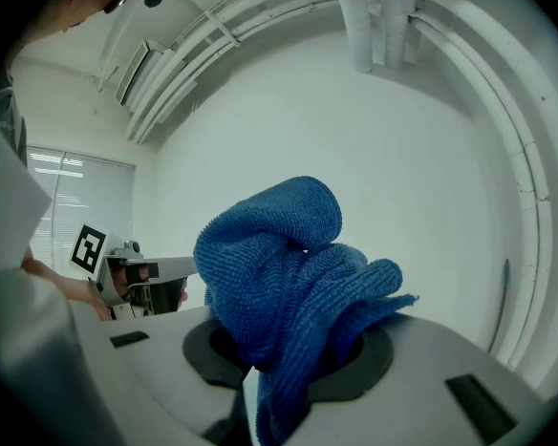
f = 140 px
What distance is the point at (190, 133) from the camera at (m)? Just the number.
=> 1.254
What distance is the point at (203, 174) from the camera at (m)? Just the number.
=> 1.078
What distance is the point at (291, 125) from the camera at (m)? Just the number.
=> 0.736
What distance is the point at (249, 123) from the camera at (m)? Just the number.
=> 0.880
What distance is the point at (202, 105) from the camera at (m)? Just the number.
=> 1.220
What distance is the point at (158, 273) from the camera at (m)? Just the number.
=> 0.167
